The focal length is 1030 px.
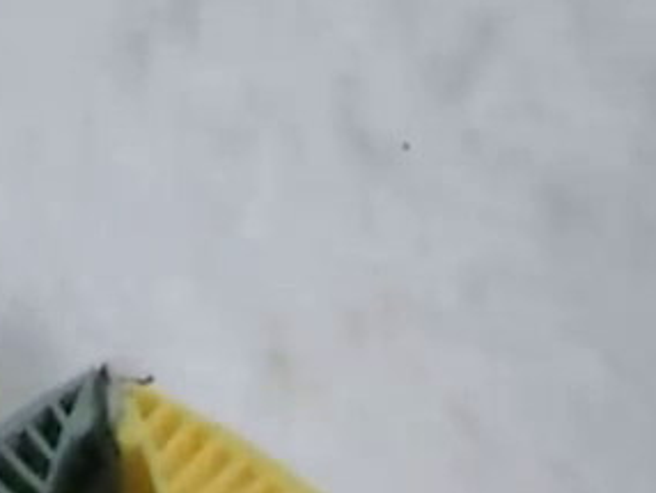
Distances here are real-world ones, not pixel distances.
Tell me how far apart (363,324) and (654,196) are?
0.04 meters

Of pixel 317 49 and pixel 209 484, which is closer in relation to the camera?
pixel 209 484

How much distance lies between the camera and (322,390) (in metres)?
0.14

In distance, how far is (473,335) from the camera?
142mm

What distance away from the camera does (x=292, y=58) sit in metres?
0.14

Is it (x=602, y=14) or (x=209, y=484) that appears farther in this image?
(x=602, y=14)

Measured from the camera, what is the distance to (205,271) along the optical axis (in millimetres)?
141

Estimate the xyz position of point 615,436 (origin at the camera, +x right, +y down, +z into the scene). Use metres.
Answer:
(0.037, 0.025, 0.142)

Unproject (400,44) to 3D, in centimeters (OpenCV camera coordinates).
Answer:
(1.0, -2.8, 14.6)

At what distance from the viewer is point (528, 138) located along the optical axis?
14.6 cm

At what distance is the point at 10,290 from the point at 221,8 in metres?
0.05

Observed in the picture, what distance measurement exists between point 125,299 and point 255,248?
19mm

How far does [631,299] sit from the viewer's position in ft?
0.47

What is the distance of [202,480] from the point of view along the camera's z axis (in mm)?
110

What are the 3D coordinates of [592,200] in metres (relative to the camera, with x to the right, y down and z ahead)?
(0.035, -0.006, 0.145)

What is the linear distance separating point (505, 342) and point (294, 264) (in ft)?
0.10

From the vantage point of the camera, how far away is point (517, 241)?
0.14 meters

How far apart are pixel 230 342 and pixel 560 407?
0.145ft

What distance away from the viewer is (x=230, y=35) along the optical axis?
0.475ft
